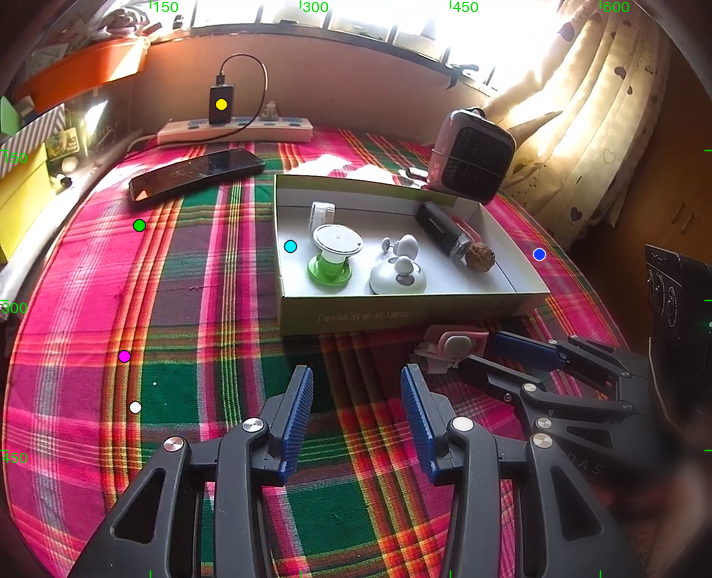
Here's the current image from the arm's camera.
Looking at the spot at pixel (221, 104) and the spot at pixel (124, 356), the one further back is the spot at pixel (221, 104).
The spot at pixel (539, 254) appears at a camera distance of 35.2cm.
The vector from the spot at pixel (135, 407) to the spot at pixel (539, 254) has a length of 49.2cm.
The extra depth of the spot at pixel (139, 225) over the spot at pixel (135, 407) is 8.1cm.
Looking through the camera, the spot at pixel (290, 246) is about 21.1cm away.
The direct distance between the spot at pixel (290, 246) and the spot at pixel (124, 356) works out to 14.9cm.
